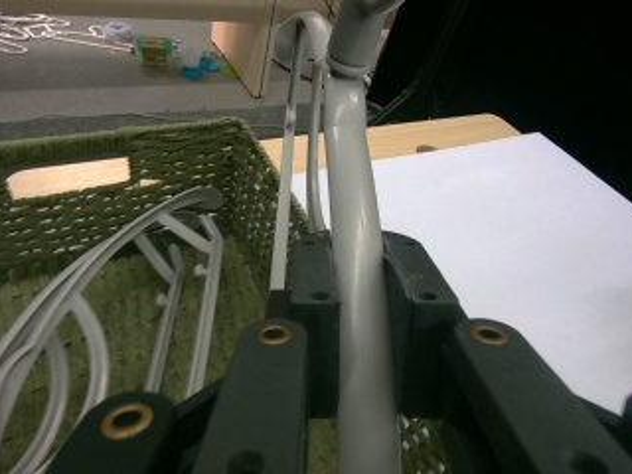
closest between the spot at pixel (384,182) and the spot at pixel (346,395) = spot at pixel (346,395)
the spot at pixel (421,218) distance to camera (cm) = 51.2
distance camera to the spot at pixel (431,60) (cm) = 151.4
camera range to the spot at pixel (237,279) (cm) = 38.3
